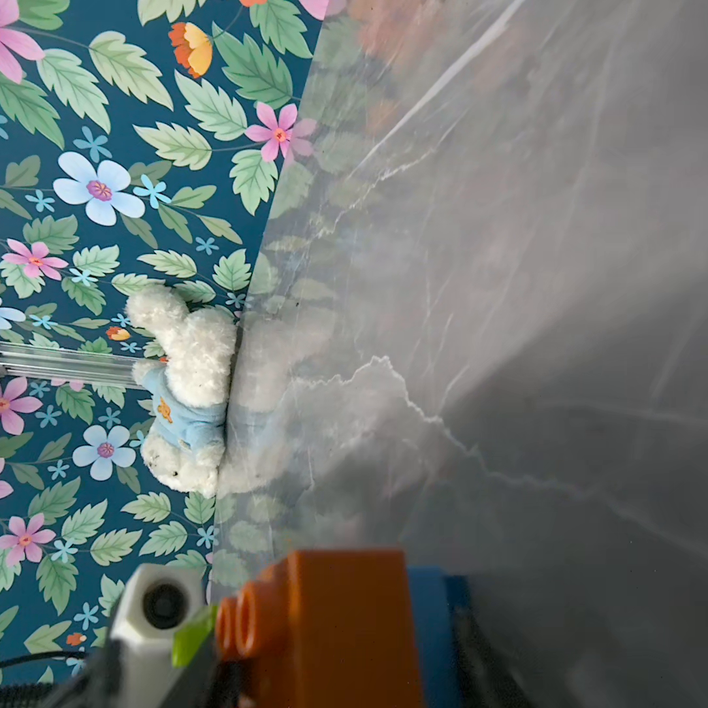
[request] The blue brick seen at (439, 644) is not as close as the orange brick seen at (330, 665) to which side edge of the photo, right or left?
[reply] left
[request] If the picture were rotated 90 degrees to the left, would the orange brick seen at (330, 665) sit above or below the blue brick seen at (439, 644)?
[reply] below
